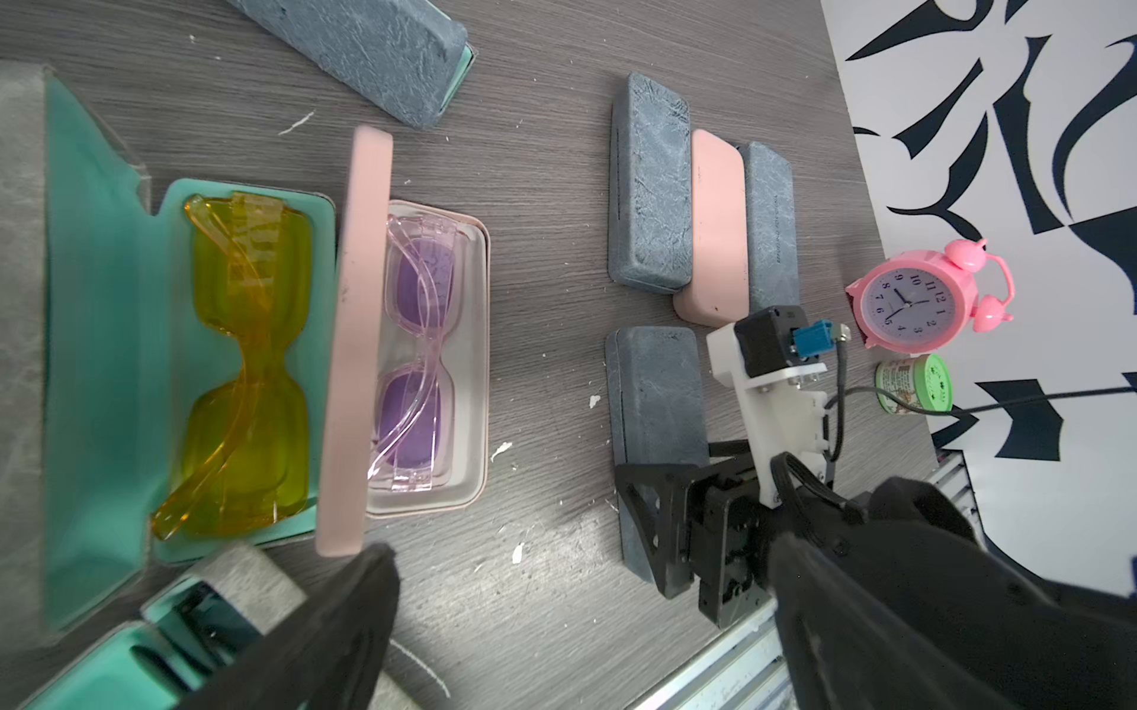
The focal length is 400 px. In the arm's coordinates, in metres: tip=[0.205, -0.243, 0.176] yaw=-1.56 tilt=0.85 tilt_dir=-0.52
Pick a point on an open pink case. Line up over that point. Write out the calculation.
Open pink case: at (473, 370)
Where the gripper would land: (441, 495)
Error right in the picture ≈ 0.014 m
Error up in the picture ≈ 0.069 m
Picture right, in the arm's axes = (cos(yaw), sin(yaw)) = (cos(-1.56), sin(-1.56)) = (0.011, -1.000)
Picture up, in the arm's axes = (-sin(yaw), cos(yaw)) = (1.000, 0.011)
Move = error right * picture right + error up * picture up = 0.014 * (0.011, -1.000) + 0.069 * (1.000, 0.011) = (0.069, -0.013) m
Target = tip + move = (0.205, -0.243) + (0.069, -0.013) = (0.274, -0.256) m
Length of the move = sqrt(0.069^2 + (-0.013)^2) = 0.070 m
Lined up before the move (within 0.02 m)? 0.070 >= 0.02, so no
